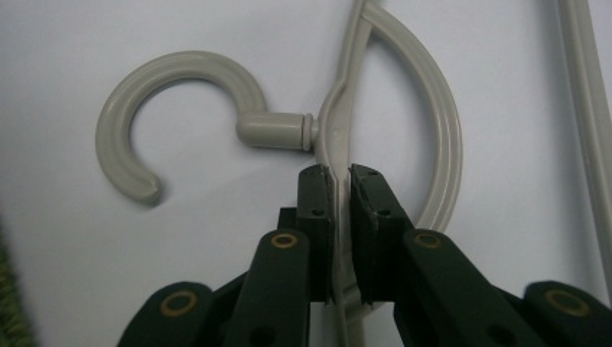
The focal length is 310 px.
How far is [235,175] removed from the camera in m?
0.118

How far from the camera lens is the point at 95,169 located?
11.8 cm

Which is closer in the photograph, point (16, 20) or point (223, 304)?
point (223, 304)

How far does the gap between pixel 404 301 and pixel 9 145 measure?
151mm

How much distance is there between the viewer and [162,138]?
0.399ft

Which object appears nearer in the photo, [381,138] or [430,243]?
[430,243]

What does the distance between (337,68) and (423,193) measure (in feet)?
0.207

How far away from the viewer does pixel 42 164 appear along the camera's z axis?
0.387 ft

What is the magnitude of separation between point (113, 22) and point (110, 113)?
4.7cm

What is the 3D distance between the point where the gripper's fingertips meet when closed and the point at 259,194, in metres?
0.027

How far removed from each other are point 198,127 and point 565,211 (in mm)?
141

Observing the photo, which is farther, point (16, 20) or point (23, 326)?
point (16, 20)

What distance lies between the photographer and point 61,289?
0.106 m

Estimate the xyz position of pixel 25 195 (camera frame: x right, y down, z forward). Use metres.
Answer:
(-0.104, 0.008, 0.115)

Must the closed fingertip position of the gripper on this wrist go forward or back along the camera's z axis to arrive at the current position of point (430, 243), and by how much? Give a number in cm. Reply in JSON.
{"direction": "back", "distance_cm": 4.5}

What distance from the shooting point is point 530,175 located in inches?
4.63

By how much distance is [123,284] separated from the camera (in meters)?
0.107

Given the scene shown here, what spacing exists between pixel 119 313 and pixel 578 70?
195 mm

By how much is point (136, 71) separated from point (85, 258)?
2.93 inches

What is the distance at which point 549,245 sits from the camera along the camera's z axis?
11.0 centimetres

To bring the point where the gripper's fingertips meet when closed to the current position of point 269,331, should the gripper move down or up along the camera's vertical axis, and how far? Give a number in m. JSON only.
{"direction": "down", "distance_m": 0.017}

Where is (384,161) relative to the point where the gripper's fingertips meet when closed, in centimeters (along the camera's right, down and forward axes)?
(2.0, -1.2, 0.3)

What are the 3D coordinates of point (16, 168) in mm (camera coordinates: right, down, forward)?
(-110, -2, 118)

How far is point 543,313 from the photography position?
54 millimetres

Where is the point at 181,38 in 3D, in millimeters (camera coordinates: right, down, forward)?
(-54, -58, 135)

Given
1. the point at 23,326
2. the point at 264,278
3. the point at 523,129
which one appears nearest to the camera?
the point at 264,278

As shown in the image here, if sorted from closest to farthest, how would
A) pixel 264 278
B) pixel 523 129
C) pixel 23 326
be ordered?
pixel 264 278 < pixel 23 326 < pixel 523 129
